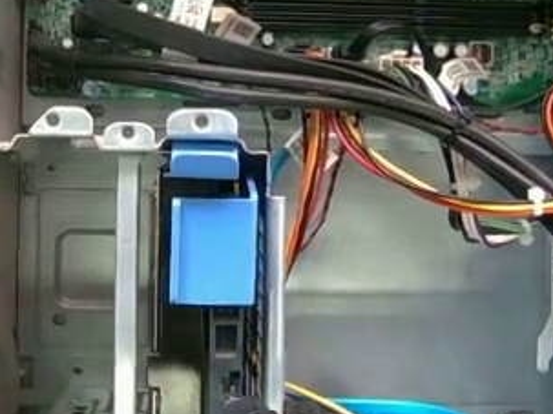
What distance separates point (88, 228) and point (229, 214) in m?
0.17

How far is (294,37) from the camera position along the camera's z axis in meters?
0.31

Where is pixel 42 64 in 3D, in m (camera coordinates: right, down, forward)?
(-0.099, -0.060, 0.296)

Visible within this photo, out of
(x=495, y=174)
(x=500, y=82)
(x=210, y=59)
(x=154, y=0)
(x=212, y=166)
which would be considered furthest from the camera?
(x=500, y=82)

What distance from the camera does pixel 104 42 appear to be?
30.0cm

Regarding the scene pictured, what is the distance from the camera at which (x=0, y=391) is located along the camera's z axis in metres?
0.28

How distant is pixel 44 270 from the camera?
0.32 metres

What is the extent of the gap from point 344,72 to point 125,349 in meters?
0.13

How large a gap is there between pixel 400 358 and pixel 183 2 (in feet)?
0.65

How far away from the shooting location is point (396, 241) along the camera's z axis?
345 mm

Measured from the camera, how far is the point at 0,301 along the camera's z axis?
28.9 cm

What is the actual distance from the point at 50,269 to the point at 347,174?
0.470ft

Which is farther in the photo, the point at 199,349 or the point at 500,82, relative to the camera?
the point at 500,82

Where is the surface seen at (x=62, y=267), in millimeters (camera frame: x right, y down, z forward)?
(-97, 27, 325)

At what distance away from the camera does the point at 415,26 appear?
309 millimetres

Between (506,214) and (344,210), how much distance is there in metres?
0.10

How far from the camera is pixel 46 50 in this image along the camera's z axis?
11.05 inches

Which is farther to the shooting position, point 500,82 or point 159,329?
point 500,82

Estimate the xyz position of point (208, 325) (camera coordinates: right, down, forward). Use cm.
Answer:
(-1.7, 3.0, 18.4)

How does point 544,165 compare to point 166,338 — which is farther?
point 544,165

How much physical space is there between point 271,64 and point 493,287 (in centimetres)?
17.2

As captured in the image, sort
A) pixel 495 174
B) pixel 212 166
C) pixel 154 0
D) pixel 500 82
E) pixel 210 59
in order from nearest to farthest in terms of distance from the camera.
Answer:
pixel 212 166, pixel 210 59, pixel 495 174, pixel 154 0, pixel 500 82

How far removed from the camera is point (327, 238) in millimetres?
341
